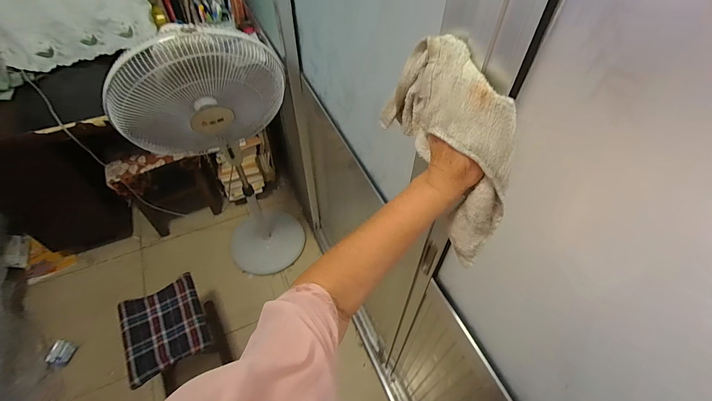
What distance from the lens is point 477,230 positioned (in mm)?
416

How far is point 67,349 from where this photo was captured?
140.7 centimetres

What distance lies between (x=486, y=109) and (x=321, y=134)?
1.041 meters

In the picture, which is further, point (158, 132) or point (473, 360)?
point (158, 132)

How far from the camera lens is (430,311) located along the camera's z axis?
75.5 centimetres

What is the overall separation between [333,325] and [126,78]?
687 millimetres

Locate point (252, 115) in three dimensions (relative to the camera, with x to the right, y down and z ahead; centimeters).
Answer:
(-30.1, -24.7, 98.1)

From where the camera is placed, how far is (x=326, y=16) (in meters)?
0.775

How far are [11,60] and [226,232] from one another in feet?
3.507

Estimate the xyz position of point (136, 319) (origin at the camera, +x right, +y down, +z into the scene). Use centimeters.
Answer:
(-78.7, 42.6, 121.7)

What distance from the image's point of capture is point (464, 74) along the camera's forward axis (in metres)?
0.348

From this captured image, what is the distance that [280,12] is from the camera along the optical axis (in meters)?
0.955

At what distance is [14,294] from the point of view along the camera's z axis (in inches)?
64.50

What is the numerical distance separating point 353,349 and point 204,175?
3.516 ft

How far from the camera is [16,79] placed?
50.11 inches

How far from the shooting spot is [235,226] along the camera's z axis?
1.804m

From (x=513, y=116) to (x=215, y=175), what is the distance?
159.3cm

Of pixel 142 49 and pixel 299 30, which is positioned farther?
pixel 299 30

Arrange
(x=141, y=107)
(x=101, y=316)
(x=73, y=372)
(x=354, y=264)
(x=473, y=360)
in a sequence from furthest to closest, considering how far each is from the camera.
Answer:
(x=101, y=316) > (x=73, y=372) > (x=141, y=107) > (x=473, y=360) > (x=354, y=264)

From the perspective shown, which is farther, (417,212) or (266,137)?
(266,137)

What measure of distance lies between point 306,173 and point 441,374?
0.920 metres

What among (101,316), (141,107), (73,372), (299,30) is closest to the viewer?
(141,107)

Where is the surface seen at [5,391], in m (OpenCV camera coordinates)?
(-1.314, 0.713, 1.269)
